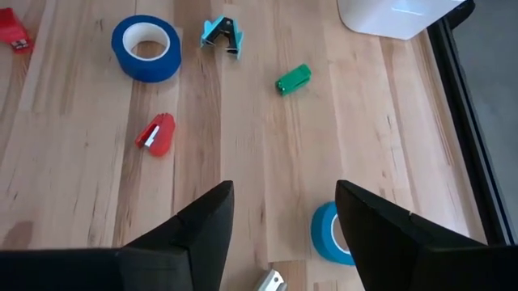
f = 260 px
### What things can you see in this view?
I can see rolls of blue tape, a teal staple remover, a small green object, red objects, part of a white container and black gripper fingers on a wooden surface.

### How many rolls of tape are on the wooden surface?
There are two rolls of tape.

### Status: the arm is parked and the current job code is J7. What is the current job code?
The current job code is J7.

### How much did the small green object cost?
The photo can't tell me that.

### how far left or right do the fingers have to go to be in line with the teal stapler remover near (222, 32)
Left by 5.8 cm

